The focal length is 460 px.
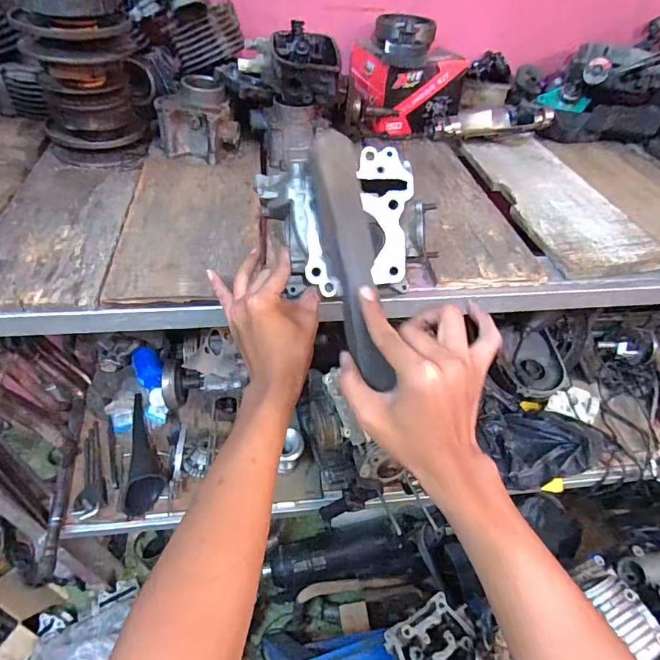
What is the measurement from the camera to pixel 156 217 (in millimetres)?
587

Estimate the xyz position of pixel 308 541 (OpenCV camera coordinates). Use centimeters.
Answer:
(-6.0, 57.4, 124.3)

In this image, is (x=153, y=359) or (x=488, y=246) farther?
(x=153, y=359)

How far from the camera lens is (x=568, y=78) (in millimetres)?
839

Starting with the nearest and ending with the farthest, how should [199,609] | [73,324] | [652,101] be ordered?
[199,609], [73,324], [652,101]

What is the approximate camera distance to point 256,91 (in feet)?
2.247

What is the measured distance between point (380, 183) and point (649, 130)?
0.652m

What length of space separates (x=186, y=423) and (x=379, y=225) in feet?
2.516

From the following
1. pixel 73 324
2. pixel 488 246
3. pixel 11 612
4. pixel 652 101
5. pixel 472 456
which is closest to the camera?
pixel 472 456

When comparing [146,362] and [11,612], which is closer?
[146,362]

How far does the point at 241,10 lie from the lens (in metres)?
0.847

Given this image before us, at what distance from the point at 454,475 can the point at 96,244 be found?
47.1cm

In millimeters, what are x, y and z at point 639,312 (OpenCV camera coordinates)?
(793, -45, 1174)

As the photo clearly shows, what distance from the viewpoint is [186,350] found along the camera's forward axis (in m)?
0.987

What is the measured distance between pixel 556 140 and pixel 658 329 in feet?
2.161

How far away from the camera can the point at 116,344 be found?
1.049 metres

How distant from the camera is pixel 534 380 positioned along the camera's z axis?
1010mm

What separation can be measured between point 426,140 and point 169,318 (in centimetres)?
56.9

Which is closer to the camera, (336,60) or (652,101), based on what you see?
(336,60)

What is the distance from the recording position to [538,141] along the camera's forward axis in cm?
83.7

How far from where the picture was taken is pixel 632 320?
1.167 metres

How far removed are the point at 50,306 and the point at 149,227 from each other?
152 millimetres

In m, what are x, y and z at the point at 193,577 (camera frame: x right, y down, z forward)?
(-0.090, 0.163, 0.302)
